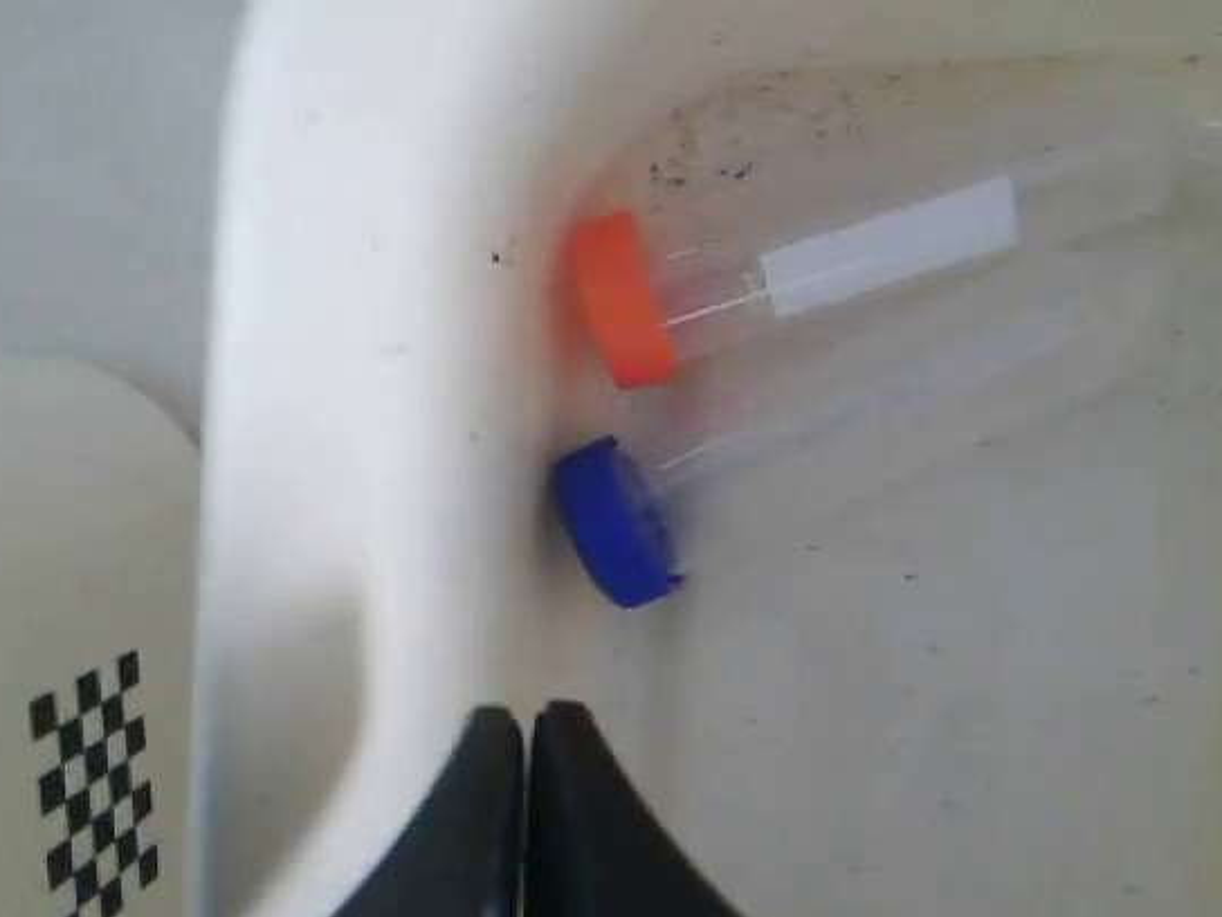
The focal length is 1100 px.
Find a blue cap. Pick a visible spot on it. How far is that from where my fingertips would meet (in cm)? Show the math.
Where the fingertips would meet: at (531, 791), depth ≈ 12.0 cm
Blue cap: at (614, 518), depth ≈ 20.7 cm
Forward = object depth - fingertip depth = 20.7 - 12.0 = 8.7 cm
Right of the fingertips ≈ 1.5 cm
Down from the fingertips ≈ -2.8 cm
Total distance = √(forward² + right² + down²) = √(8.7² + 1.5² + (-2.8)²) = 9.3 cm
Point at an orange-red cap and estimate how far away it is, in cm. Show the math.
Position in the image: (609, 268)
Edges: (595, 218), (643, 384)
Span in the image = √((643 - 595)² + (384 - 218)²) = 173 px
Real span ≈ 3.2 cm
Depth = focal length × real span / span in the image = 1100 × 3.2 / 173 = 20.3 cm
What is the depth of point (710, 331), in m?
0.224
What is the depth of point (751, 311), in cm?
22.2
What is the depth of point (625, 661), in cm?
23.7
